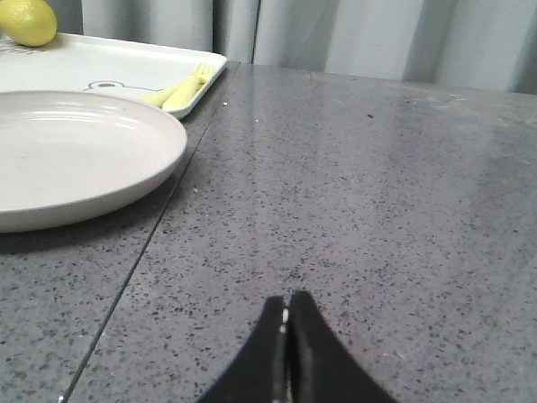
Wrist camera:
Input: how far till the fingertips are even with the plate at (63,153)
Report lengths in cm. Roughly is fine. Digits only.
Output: 22
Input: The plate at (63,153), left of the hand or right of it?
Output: left
